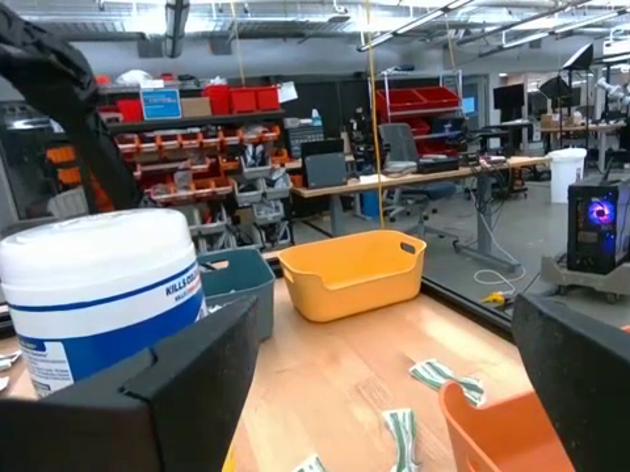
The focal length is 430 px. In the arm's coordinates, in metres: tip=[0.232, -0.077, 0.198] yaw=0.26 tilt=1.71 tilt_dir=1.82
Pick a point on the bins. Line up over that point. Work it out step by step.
Bins: at (495, 430)
Where the gripper would land: below the picture
Gap right in the picture: about 0.079 m
Gap up in the picture: about 0.165 m
Picture right, in the arm's axes = (cos(yaw), sin(yaw)) = (cos(0.26), sin(0.26)) = (0.966, 0.257)
Picture up, in the arm's axes = (-sin(yaw), cos(yaw)) = (-0.257, 0.966)
Move = gap right * picture right + gap up * picture up = 0.079 * (0.966, 0.257) + 0.165 * (-0.257, 0.966) = (0.034, 0.180) m
Target = tip + move = (0.232, -0.077) + (0.034, 0.180) = (0.266, 0.103) m
Distance to move = sqrt(0.034^2 + 0.180^2) = 0.183 m
Lined up already (within 0.02 m)? 0.183 >= 0.02, so no
